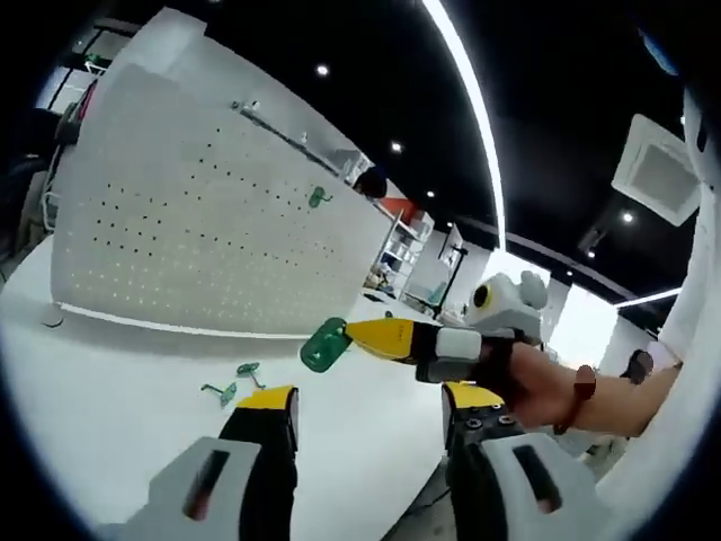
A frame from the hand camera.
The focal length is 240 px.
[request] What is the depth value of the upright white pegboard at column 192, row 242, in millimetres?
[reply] 293 millimetres.
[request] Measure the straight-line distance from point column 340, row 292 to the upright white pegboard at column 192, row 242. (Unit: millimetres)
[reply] 388 millimetres.
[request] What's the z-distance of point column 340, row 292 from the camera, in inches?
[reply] 24.0 inches.
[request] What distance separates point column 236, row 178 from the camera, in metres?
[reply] 0.308 metres.
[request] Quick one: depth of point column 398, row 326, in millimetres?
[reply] 162 millimetres.
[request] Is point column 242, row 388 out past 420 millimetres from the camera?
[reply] No.
